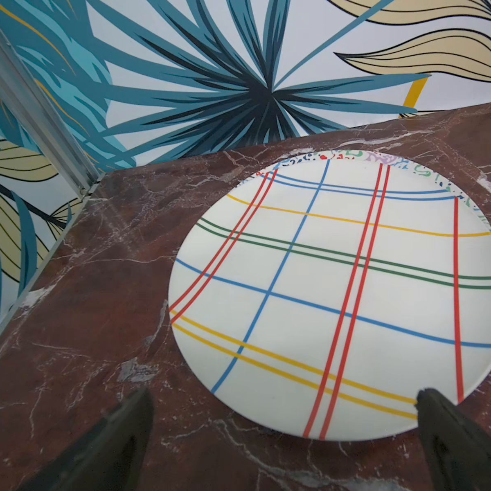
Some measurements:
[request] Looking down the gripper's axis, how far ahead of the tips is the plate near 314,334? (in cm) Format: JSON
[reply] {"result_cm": 7.7}
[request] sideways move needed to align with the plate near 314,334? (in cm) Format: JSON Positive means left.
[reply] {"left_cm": -2.2}
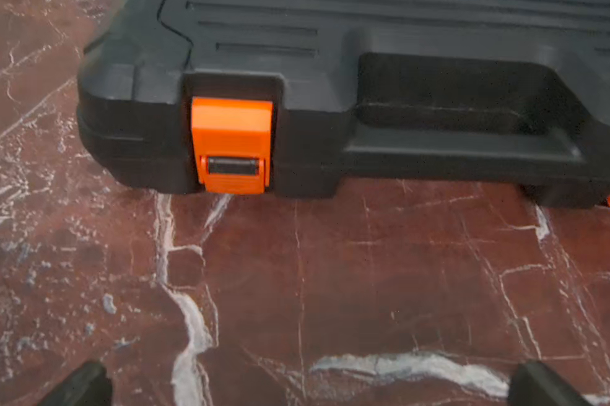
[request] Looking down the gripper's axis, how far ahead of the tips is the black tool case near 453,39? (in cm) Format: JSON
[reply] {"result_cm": 15.8}
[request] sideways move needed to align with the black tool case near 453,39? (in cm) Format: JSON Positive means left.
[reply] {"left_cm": -7.4}
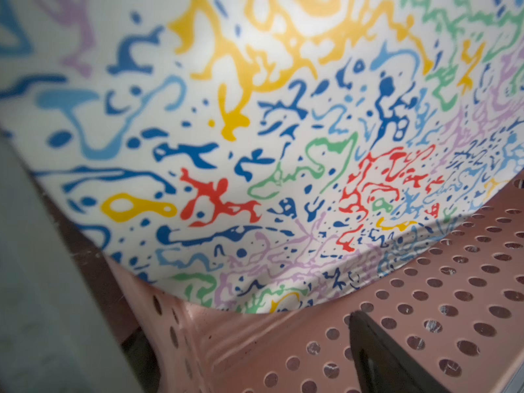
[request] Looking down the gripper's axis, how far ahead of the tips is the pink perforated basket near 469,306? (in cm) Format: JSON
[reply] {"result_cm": 2.7}
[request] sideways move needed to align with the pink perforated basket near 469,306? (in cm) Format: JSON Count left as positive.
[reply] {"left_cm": -12.7}
